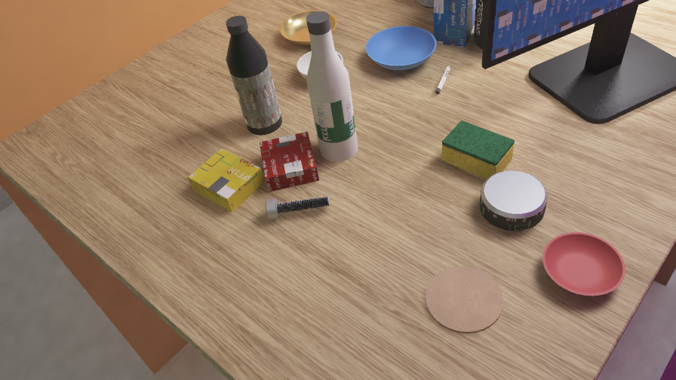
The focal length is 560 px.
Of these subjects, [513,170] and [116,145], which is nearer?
[513,170]

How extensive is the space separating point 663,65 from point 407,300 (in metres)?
0.60

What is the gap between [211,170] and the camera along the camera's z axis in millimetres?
844

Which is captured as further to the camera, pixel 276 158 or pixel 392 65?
pixel 392 65

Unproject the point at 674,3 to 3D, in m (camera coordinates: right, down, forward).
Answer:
(0.629, -0.350, 1.050)

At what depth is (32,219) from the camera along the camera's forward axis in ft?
3.68

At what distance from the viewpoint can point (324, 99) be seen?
0.78m

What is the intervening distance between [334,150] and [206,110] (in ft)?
0.94

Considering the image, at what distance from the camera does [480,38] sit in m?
1.00

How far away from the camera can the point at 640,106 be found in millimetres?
867

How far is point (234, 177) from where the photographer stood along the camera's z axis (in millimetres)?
827

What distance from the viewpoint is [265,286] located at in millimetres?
725

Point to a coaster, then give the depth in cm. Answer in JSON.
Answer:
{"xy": [464, 299], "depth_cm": 67.3}

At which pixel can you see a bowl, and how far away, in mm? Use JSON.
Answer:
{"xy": [583, 264], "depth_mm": 686}

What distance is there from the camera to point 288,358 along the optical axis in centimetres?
65.3

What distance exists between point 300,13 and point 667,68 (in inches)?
26.48

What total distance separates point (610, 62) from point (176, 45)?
82.4 cm

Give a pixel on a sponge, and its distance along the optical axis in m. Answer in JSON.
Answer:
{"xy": [477, 150], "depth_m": 0.793}

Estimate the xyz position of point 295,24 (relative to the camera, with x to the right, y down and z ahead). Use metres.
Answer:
(-0.087, -0.337, 1.140)

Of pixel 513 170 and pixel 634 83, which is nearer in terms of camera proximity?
pixel 513 170
